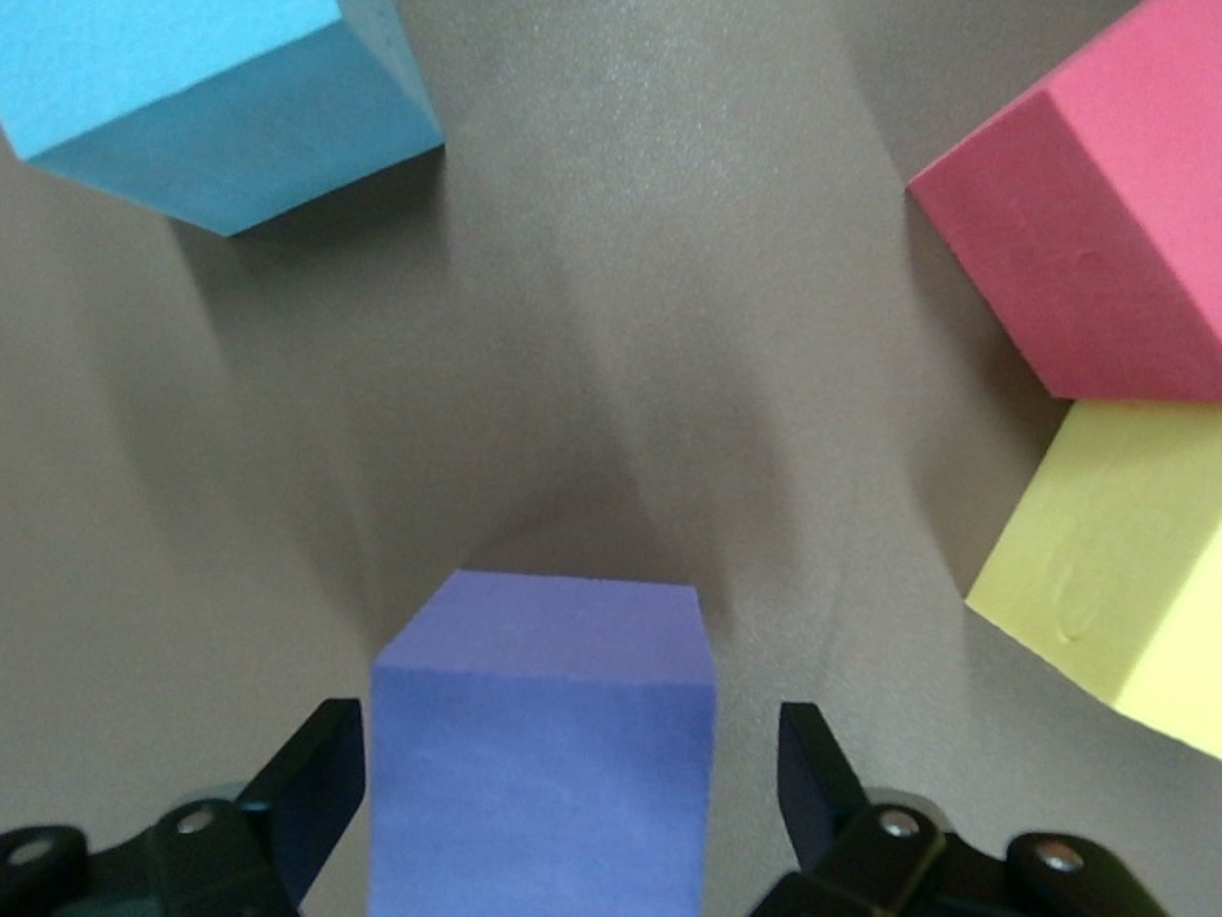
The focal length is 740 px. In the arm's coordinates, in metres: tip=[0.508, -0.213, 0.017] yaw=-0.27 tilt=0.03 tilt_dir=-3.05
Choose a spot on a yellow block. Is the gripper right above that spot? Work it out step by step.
Yellow block: pixel (1116, 572)
Spot straight below the gripper: (570, 746)
Offset right in the image ≈ 0.106 m
Offset up in the image ≈ 0.042 m
Image right, in the arm's axes = (cos(yaw), sin(yaw)) = (cos(-0.27), sin(-0.27)) = (0.964, -0.267)
Image up, in the arm's axes = (-sin(yaw), cos(yaw)) = (0.267, 0.964)
Move = offset right × image right + offset up × image up = 0.106 × (0.964, -0.267) + 0.042 × (0.267, 0.964) = (0.113, 0.012) m
New position = tip + move = (0.508, -0.213) + (0.113, 0.012) = (0.621, -0.201) m
Length of the move = √(0.113² + 0.012²) = 0.114 m
Lined up (within 0.02 m)? 0.114 ≥ 0.02, so no
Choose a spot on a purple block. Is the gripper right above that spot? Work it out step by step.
Purple block: pixel (543, 755)
Spot straight below the gripper: (570, 746)
Offset right in the image ≈ 0.000 m
Offset up in the image ≈ 0.016 m
Image right, in the arm's axes = (cos(yaw), sin(yaw)) = (cos(-0.27), sin(-0.27)) = (0.964, -0.267)
Image up, in the arm's axes = (-sin(yaw), cos(yaw)) = (0.267, 0.964)
Move = offset right × image right + offset up × image up = 0.000 × (0.964, -0.267) + 0.016 × (0.267, 0.964) = (0.004, 0.015) m
New position = tip + move = (0.508, -0.213) + (0.004, 0.015) = (0.512, -0.198) m
Length of the move = √(0.004² + 0.015²) = 0.016 m
Lined up (within 0.02 m)? 0.016 < 0.02, so yes
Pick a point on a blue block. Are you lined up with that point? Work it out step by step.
Blue block: pixel (212, 98)
Spot straight below the gripper: (570, 746)
Offset right in the image ≈ -0.052 m
Offset up in the image ≈ 0.128 m
Image right, in the arm's axes = (cos(yaw), sin(yaw)) = (cos(-0.27), sin(-0.27)) = (0.964, -0.267)
Image up, in the arm's axes = (-sin(yaw), cos(yaw)) = (0.267, 0.964)
Move = offset right × image right + offset up × image up = -0.052 × (0.964, -0.267) + 0.128 × (0.267, 0.964) = (-0.016, 0.137) m
New position = tip + move = (0.508, -0.213) + (-0.016, 0.137) = (0.492, -0.076) m
Length of the move = √((-0.016)² + 0.137²) = 0.138 m
Lined up (within 0.02 m)? 0.138 ≥ 0.02, so no
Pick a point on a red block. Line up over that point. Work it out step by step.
Red block: pixel (1100, 220)
Spot straight below the gripper: (570, 746)
Offset right in the image ≈ 0.094 m
Offset up in the image ≈ 0.104 m
Image right, in the arm's axes = (cos(yaw), sin(yaw)) = (cos(-0.27), sin(-0.27)) = (0.964, -0.267)
Image up, in the arm's axes = (-sin(yaw), cos(yaw)) = (0.267, 0.964)
Move = offset right × image right + offset up × image up = 0.094 × (0.964, -0.267) + 0.104 × (0.267, 0.964) = (0.118, 0.075) m
New position = tip + move = (0.508, -0.213) + (0.118, 0.075) = (0.626, -0.138) m
Length of the move = √(0.118² + 0.075²) = 0.140 m
Lined up before moving (within 0.02 m)? 0.140 ≥ 0.02, so no
